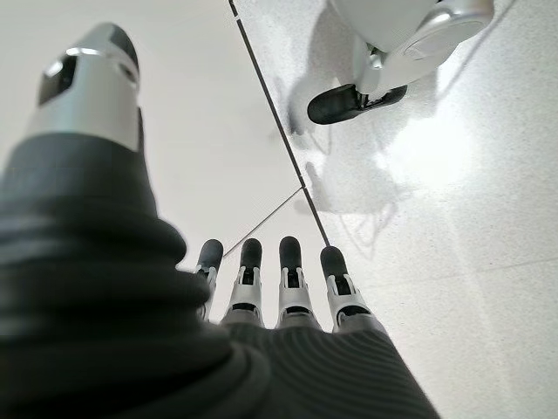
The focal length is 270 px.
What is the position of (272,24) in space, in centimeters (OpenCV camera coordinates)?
(2.7, -37.1, 61.3)

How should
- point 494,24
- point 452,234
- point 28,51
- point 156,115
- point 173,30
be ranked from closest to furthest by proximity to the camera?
point 28,51, point 156,115, point 173,30, point 494,24, point 452,234

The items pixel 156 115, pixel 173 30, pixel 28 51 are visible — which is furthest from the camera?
pixel 173 30

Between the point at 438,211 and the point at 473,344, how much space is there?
32.1 cm

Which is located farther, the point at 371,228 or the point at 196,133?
the point at 371,228

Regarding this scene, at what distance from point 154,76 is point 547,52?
0.63 metres

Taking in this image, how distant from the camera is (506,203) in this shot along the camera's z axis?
542mm

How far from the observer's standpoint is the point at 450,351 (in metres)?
0.65

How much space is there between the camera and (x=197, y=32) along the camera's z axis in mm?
410

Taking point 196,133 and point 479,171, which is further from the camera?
point 479,171

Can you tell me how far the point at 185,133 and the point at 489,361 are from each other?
80.8cm

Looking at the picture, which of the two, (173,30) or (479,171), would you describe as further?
(479,171)

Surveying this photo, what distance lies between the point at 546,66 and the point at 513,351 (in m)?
0.57

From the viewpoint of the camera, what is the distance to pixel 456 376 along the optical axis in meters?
0.66

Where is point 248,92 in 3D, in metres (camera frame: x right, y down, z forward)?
(-0.023, -0.185, 0.507)

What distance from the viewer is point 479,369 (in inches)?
25.23

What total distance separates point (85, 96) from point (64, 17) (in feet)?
0.78

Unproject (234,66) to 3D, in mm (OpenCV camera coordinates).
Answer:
(-46, -221, 483)

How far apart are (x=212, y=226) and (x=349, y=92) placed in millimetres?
410

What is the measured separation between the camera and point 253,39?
634 mm

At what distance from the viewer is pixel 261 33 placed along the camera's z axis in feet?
2.05

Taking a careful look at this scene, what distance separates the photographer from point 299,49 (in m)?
0.60

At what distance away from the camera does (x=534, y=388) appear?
1.997ft
